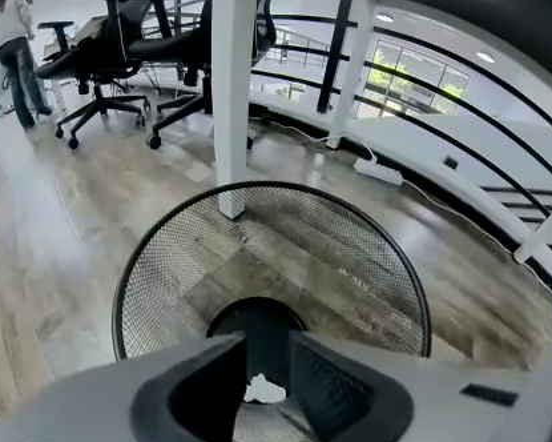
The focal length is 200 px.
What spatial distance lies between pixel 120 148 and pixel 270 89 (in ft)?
3.25

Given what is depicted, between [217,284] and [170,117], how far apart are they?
31.27 inches

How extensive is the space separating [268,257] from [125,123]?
127.0cm

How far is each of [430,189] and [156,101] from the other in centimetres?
191.9

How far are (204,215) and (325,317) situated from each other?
40.8cm

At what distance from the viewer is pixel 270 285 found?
0.42 m

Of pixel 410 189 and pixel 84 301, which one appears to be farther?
pixel 410 189

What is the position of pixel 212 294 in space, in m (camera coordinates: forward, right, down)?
(0.387, -0.132, 0.153)

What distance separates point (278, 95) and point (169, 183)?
3.301 feet

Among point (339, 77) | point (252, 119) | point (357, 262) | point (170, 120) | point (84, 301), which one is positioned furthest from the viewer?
point (252, 119)

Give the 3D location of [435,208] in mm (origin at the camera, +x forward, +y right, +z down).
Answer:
(763, 705, -65)

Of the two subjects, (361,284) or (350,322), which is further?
(361,284)

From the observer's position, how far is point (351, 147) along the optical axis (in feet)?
3.20

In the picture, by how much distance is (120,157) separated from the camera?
0.72m

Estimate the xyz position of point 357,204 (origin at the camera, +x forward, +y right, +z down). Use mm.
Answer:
(687, 287, -61)

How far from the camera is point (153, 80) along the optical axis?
1.68 meters

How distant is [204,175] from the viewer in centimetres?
68.1

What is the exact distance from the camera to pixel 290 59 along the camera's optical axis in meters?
1.02

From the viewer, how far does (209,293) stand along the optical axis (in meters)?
0.39

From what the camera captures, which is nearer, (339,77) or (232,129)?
(232,129)

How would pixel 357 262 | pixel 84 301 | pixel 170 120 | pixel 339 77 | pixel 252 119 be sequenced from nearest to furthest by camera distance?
pixel 84 301 < pixel 357 262 < pixel 170 120 < pixel 339 77 < pixel 252 119

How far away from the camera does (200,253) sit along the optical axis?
0.45 meters

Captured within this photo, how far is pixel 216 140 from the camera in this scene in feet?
1.32
